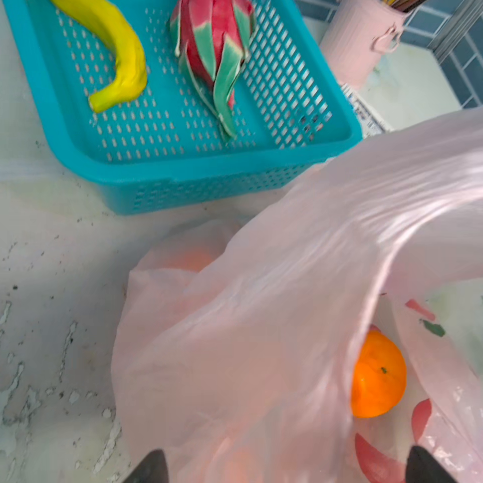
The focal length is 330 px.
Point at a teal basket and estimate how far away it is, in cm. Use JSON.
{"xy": [148, 149], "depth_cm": 34.3}
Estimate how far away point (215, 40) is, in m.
0.342
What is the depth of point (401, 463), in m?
0.187
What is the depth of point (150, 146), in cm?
34.5
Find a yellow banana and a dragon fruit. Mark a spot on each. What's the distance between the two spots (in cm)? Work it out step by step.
Yellow banana: pixel (79, 2), depth ≈ 33.9 cm
Dragon fruit: pixel (212, 19), depth ≈ 33.9 cm
Difference in the image plane ≈ 13.5 cm
Depth difference = 33.9 − 33.9 = 0.0 cm
Straight-line distance = √(difference in the image plane² + depth difference²) = √(13.5² + 0.0²) = 13.5 cm
